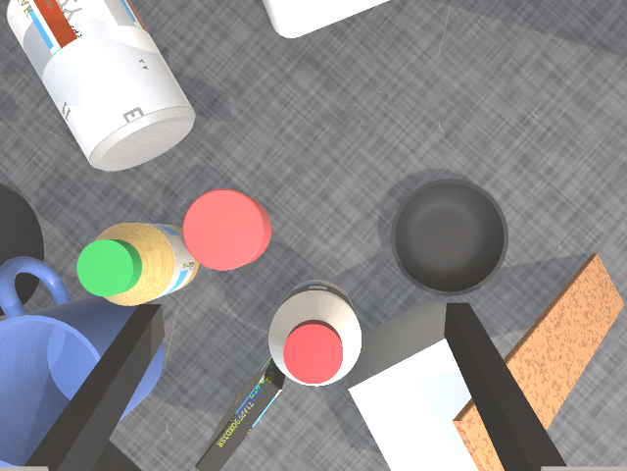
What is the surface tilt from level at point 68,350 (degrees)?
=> 0
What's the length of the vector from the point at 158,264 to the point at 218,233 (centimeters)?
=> 4.6
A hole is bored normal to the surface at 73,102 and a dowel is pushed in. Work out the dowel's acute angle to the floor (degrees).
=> 60
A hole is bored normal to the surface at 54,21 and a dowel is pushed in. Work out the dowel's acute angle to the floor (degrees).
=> 86
